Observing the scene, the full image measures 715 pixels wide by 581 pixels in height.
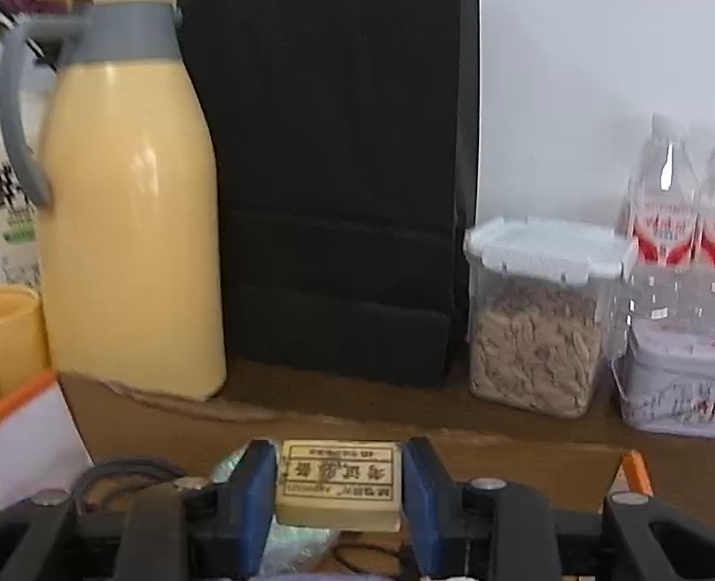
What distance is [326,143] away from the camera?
19.78 inches

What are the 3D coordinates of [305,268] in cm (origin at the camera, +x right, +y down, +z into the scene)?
(-4.3, -1.8, 53.5)

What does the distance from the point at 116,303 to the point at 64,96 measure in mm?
147

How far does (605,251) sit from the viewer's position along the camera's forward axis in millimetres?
456

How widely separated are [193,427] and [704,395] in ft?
1.180

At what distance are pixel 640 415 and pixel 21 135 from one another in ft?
1.555

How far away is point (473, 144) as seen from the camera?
20.16 inches

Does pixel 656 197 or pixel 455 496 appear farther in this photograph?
pixel 656 197

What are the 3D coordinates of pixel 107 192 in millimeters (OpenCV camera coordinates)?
(-164, -65, 406)

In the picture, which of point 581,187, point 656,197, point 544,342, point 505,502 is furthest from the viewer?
point 581,187

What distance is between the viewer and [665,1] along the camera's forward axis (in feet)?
1.583

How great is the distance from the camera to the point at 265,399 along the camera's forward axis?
1.650ft

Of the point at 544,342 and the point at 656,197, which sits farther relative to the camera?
the point at 656,197

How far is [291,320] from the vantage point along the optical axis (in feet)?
1.793

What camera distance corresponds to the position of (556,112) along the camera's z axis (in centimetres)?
54.3

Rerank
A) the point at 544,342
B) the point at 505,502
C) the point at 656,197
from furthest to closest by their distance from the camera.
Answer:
1. the point at 656,197
2. the point at 544,342
3. the point at 505,502

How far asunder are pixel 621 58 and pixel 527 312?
0.804 feet

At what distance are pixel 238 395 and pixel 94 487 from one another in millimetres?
193

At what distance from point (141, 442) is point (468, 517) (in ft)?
1.012

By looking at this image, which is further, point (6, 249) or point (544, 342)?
point (6, 249)

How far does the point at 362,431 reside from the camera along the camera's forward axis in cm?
32.7

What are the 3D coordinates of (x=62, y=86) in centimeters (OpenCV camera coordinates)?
(-20.0, -14.0, 40.1)

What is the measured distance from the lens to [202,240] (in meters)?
0.456
